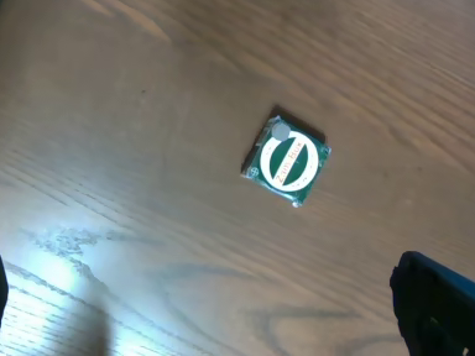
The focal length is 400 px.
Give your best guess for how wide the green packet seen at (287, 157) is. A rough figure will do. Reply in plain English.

The width across the green packet seen at (287, 157) works out to 7 centimetres.

